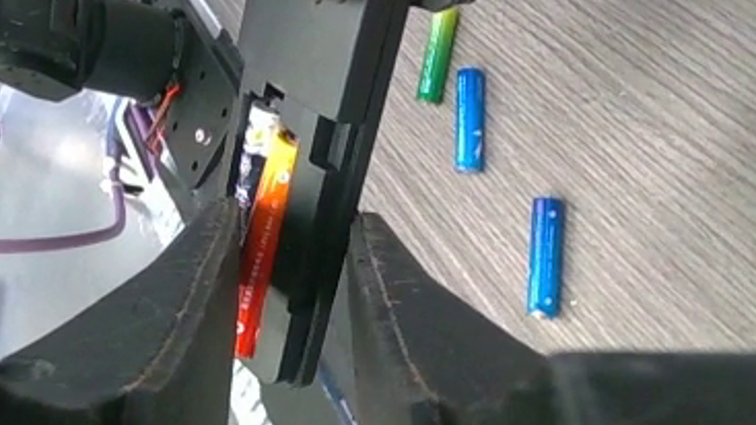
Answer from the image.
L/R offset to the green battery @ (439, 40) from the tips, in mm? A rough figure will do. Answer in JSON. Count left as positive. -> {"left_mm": -58}
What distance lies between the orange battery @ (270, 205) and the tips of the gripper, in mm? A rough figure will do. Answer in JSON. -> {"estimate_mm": 9}
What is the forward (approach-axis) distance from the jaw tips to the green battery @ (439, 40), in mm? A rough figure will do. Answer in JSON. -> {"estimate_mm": 167}
